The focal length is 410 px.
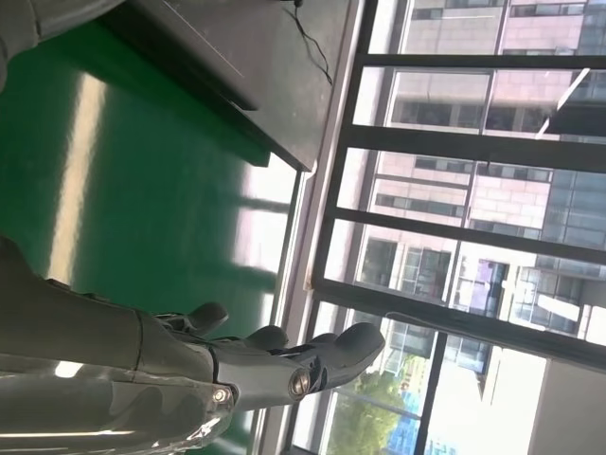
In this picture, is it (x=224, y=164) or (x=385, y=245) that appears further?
(x=385, y=245)

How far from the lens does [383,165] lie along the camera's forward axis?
11.234ft

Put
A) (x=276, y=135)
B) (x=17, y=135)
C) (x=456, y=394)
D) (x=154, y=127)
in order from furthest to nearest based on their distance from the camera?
1. (x=456, y=394)
2. (x=276, y=135)
3. (x=154, y=127)
4. (x=17, y=135)

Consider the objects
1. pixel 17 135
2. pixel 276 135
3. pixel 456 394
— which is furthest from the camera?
pixel 456 394

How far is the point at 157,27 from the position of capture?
0.38 m

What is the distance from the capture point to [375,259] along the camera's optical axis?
329.4 centimetres

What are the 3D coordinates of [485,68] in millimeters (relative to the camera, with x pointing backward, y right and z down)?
(-3310, 1420, -1243)

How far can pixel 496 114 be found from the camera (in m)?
3.22

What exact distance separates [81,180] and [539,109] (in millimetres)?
3458

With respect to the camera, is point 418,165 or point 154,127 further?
point 418,165

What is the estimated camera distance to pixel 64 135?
1.219 ft

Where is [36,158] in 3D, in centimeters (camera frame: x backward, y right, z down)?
(-34.7, -24.0, -6.2)

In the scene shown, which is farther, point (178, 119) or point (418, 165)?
point (418, 165)

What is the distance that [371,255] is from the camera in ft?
10.85

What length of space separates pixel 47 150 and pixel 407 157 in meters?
3.24

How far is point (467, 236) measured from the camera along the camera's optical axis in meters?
3.10

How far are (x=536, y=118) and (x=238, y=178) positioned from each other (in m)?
3.13

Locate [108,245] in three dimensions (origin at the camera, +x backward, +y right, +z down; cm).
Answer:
(-44.3, -22.0, 2.0)

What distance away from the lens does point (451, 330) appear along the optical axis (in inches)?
115.65

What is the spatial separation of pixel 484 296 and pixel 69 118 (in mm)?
3070

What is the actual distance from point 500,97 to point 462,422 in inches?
93.99

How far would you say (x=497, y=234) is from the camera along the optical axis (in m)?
3.04

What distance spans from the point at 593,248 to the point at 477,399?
1.26 meters
